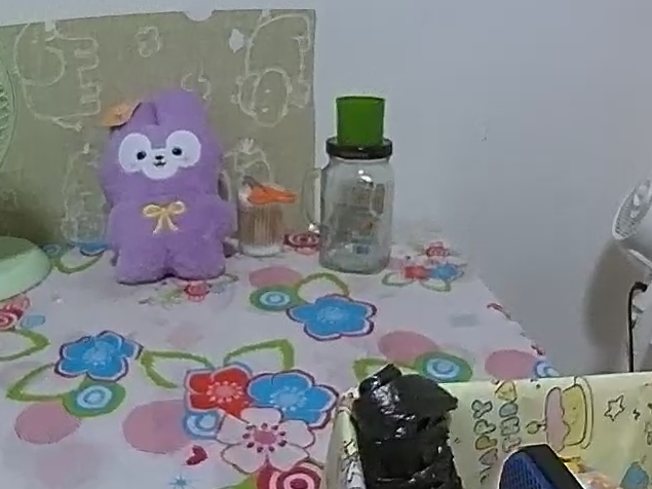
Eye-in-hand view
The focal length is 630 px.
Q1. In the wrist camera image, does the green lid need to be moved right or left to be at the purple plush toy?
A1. Left

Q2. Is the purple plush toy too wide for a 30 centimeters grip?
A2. Nope

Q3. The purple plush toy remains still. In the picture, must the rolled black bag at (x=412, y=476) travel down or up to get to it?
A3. Up

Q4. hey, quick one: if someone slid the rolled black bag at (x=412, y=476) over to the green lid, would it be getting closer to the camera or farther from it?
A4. Farther

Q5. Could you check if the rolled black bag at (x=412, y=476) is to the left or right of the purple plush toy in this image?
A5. Right

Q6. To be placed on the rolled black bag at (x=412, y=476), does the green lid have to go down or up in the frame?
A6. Down

